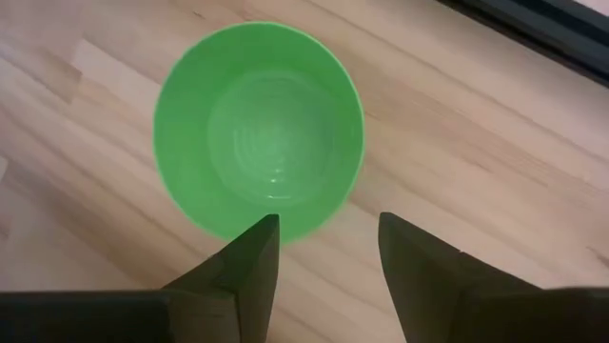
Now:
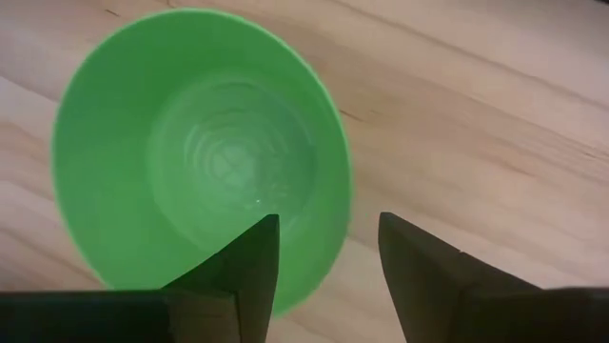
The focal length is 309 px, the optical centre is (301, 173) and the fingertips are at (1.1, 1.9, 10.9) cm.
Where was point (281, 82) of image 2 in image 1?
[317, 82]
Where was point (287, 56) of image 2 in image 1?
[334, 66]
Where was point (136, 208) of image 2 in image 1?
[197, 163]
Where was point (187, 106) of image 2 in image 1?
[241, 92]
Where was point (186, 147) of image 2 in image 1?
[234, 123]
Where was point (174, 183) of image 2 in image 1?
[222, 150]
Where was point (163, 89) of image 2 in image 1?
[230, 77]
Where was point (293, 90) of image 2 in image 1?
[326, 89]
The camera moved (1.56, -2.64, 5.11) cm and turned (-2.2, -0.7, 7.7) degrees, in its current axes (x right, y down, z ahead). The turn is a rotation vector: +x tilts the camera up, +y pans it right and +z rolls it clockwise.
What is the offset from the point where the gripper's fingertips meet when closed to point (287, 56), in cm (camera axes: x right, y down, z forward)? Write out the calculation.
Match in image 1: (334, 66)
Lens distortion: small
Without the rotation = (334, 66) rotated by (2.2, 0.7, -7.7) degrees = (323, 49)
Shift in x = 323 - 287 = 36 px
Pixels from centre = 323 - 301 = 22 px
Depth = (focal length * move right - pixels from centre * move ahead) / shift = (309 * 1.56 - 22 * 5.11) / 36 = (482.04 - 112.42) / 36 = 369.62 / 36 = 10.3 cm
Right of the camera = (x - centre x) * depth / focal length = (287 - 301) * 10.3 / 309 = -0.5 cm
Down from the camera = (y - centre y) * depth / focal length = (56 - 173) * 10.3 / 309 = -3.9 cm
Offset = (right, down, depth) - fingertips = (-0.5, -3.9, 10.3) - (1.1, 1.9, 10.9) = (-1.6, -5.8, -0.6) cm
Is that point where the fingertips would close? no
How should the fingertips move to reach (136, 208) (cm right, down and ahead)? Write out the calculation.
Match in image 1: (197, 163)
Lens distortion: small
Without the rotation = (197, 163) rotated by (2.2, 0.7, -7.7) degrees = (200, 165)
Shift in x = 200 - 136 = 64 px
Pixels from centre = 200 - 301 = -101 px
Depth = (focal length * move right - pixels from centre * move ahead) / shift = (309 * 1.56 - (-101) * 5.11) / 64 = (482.04 - (-516.11)) / 64 = 998.15 / 64 = 15.6 cm
Right of the camera = (x - centre x) * depth / focal length = (136 - 301) * 15.6 / 309 = -8.3 cm
Down from the camera = (y - centre y) * depth / focal length = (208 - 173) * 15.6 / 309 = 1.8 cm
Offset = (right, down, depth) - fingertips = (-8.3, 1.8, 15.6) - (1.1, 1.9, 10.9) = (-9.4, -0.1, 4.7) cm
Is that point where the fingertips would close? no
